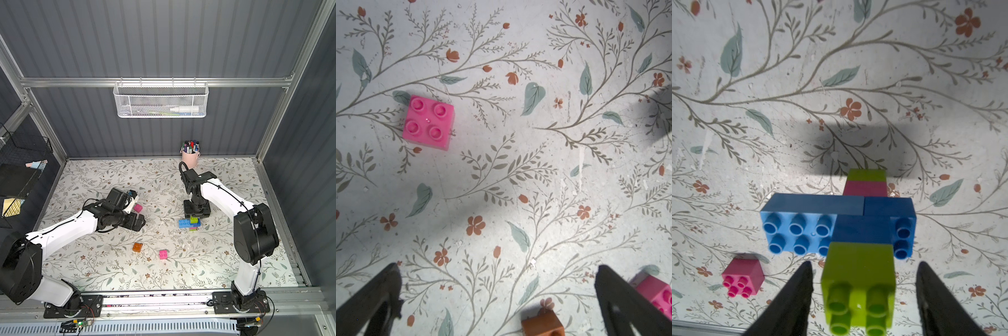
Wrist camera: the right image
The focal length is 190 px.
Query: to reach the long blue brick at (797, 230) do the jaws go right?
Result: No.
Query: For the dark blue brick at (861, 233), what's the left/right correction for the gripper? [mm] Roughly is fine.
Result: left: 3
Query: Give the straight-line distance between the lime brick at (859, 270) and the tool tip. [mm] Roughly is fine.
Result: 17
